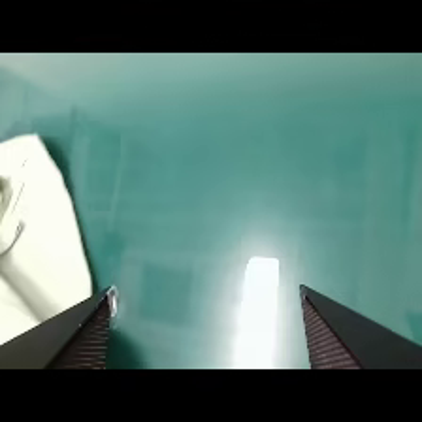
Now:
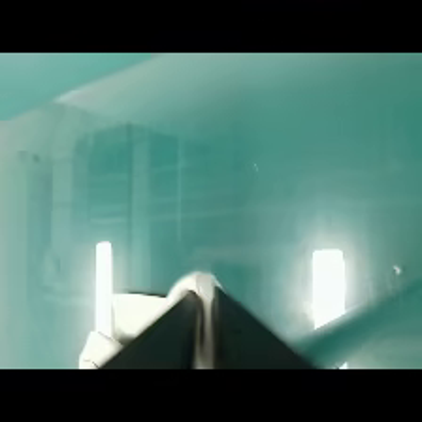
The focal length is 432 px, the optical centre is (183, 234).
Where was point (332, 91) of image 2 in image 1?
out of view
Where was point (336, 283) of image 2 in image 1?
out of view
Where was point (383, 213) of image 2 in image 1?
out of view
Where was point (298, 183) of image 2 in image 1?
out of view
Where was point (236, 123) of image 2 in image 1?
out of view
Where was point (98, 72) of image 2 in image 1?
out of view
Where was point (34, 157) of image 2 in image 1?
out of view
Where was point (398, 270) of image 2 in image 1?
out of view
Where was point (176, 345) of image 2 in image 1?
on the gripper
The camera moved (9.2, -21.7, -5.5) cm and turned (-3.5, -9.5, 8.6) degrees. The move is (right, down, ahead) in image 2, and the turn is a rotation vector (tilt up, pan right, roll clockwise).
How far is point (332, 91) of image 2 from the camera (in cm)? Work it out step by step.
Same point in image 1: out of view, so can't triangulate
Estimated depth ≈ 36.9 cm
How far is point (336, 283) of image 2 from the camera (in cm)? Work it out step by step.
Same point in image 1: out of view, so can't triangulate
Estimated depth ≈ 36.0 cm
